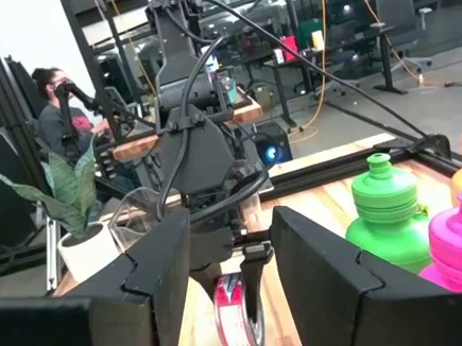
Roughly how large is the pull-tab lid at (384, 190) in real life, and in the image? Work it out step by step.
Physical size: about 5.2 cm
Edges: (377, 154), (390, 221)
Apparent size = sqrt((390 - 377)^2 + (221 - 154)^2) = 68 px
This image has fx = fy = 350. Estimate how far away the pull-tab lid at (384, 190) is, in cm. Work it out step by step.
Distance = focal length * physical size / apparent size = 350 * 5.2 / 68 = 26.8 cm
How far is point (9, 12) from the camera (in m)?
2.72
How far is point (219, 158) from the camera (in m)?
0.29
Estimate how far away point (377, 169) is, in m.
0.27
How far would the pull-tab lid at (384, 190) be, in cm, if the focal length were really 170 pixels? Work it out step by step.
Distance = focal length * physical size / apparent size = 170 * 5.2 / 68 = 13.0 cm
